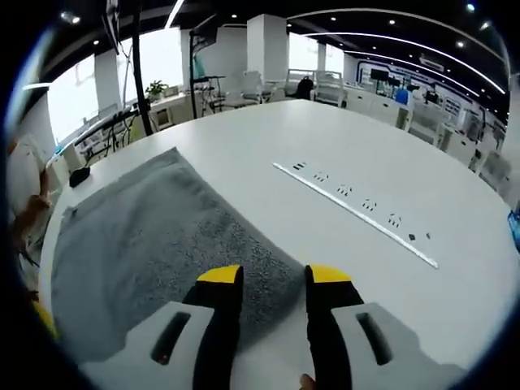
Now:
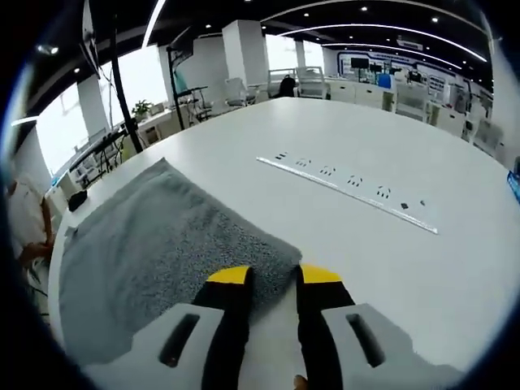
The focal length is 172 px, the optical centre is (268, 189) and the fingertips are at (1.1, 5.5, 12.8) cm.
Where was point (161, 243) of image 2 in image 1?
[168, 244]
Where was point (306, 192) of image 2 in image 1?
[319, 208]
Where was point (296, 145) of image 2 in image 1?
[309, 154]
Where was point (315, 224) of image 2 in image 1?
[327, 245]
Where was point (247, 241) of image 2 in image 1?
[262, 255]
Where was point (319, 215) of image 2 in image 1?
[331, 236]
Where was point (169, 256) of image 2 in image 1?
[177, 261]
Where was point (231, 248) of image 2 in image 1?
[245, 261]
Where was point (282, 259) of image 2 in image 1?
[295, 278]
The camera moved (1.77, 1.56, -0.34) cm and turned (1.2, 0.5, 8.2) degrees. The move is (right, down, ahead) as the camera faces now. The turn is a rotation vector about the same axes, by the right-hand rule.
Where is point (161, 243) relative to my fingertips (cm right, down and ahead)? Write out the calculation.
Match in image 1: (168, 244)
Lens distortion: too large to triangulate
Depth by eye ≈ 15.4 cm
Right of the camera ≈ -11.7 cm
Down from the camera ≈ 5.8 cm
From the fingertips = (right, down, depth) − fingertips = (-11.7, 5.8, 15.4) − (1.1, 5.5, 12.8) = (-12.8, 0.3, 2.6) cm
Is that point where the fingertips would close? no
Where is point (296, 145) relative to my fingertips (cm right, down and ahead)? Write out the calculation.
Match in image 1: (309, 154)
Lens distortion: small
Without the rotation = (309, 154) rotated by (-1.2, -0.5, -8.2) degrees = (302, 152)
Shift in y = 152 − 145 = 7 px, too small to triangulate
Depth by eye ≈ 30.7 cm
Right of the camera ≈ 5.0 cm
Down from the camera ≈ -8.1 cm
From the fingertips = (right, down, depth) − fingertips = (5.0, -8.1, 30.7) − (1.1, 5.5, 12.8) = (3.9, -13.6, 17.9) cm
Is that point where the fingertips would close? no
